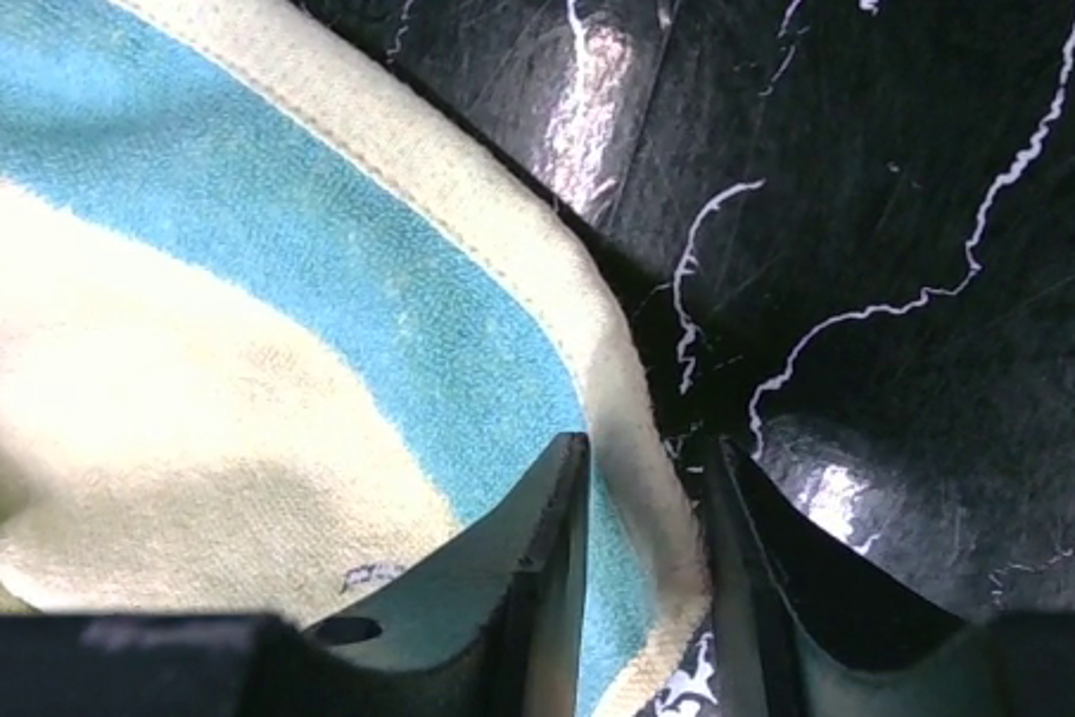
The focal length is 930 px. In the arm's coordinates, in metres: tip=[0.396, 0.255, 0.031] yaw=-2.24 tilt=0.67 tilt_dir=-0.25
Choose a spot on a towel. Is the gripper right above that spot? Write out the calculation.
Towel: pixel (236, 328)
Spot straight below the gripper: (657, 443)
Offset right in the image ≈ -0.090 m
Offset up in the image ≈ 0.012 m
Image right, in the arm's axes = (cos(yaw), sin(yaw)) = (cos(-2.24), sin(-2.24)) = (-0.620, -0.784)
Image up, in the arm's axes = (-sin(yaw), cos(yaw)) = (0.784, -0.620)
Move = offset right * image right + offset up * image up = -0.090 * (-0.620, -0.784) + 0.012 * (0.784, -0.620) = (0.065, 0.063) m
Goal = tip + move = (0.396, 0.255) + (0.065, 0.063) = (0.461, 0.318) m
Length of the move = sqrt(0.065^2 + 0.063^2) = 0.091 m
Lined up (within 0.02 m)? 0.091 >= 0.02, so no
